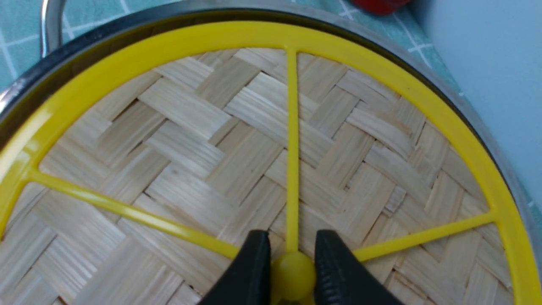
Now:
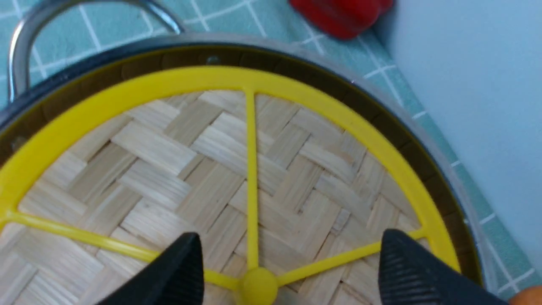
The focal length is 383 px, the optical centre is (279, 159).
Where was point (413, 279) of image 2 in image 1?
on the gripper
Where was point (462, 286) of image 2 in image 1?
on the gripper
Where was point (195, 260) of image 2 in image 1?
on the gripper
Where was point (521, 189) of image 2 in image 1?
out of view
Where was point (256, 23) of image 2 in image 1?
out of view
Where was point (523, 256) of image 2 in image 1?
out of view
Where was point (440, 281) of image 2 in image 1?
on the gripper
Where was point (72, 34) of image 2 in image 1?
out of view
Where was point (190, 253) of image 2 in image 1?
on the gripper
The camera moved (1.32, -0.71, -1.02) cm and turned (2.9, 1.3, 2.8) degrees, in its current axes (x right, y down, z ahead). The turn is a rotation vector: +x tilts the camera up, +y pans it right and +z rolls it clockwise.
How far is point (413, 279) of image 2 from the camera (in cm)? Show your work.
Same point in image 1: it moves with the camera, so can't triangulate
Depth by eye ≈ 9.3 cm
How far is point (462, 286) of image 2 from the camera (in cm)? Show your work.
Same point in image 1: it moves with the camera, so can't triangulate
Depth by eye ≈ 8.2 cm
